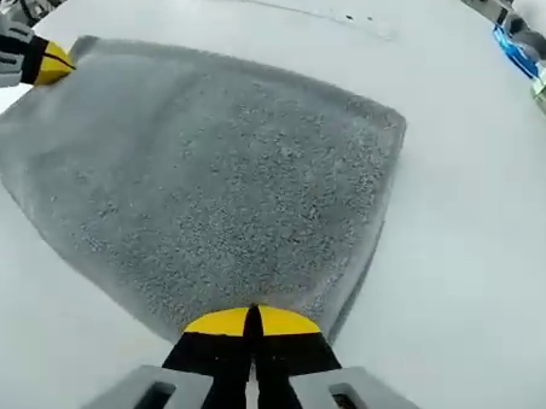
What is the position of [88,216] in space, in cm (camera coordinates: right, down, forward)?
(-10.5, 0.8, 11.9)

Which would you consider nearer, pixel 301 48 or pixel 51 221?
pixel 51 221

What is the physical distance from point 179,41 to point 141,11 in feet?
0.46

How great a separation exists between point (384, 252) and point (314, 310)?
56mm

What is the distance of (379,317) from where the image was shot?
124 mm

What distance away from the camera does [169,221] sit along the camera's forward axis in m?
0.12

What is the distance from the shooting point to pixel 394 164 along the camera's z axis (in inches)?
5.38

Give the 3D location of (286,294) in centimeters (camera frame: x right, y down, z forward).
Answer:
(0.7, 4.2, 11.4)

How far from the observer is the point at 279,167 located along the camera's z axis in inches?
5.23

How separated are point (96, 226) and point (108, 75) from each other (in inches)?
5.13

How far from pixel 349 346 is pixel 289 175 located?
0.322 feet

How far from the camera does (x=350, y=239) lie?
0.12 metres

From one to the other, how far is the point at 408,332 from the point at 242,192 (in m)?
0.13

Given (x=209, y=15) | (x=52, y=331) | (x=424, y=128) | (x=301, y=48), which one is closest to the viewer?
(x=52, y=331)

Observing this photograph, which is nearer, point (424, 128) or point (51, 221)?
point (51, 221)

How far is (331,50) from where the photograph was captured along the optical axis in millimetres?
210

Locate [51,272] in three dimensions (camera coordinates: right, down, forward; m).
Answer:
(-0.140, 0.046, 0.114)

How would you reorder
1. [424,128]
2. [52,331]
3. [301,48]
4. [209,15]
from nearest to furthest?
[52,331] → [424,128] → [301,48] → [209,15]

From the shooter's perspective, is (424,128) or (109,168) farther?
(424,128)

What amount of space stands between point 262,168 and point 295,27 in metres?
0.20

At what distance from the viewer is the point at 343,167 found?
0.13 m

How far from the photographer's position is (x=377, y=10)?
27.1 centimetres

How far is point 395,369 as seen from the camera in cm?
11.2
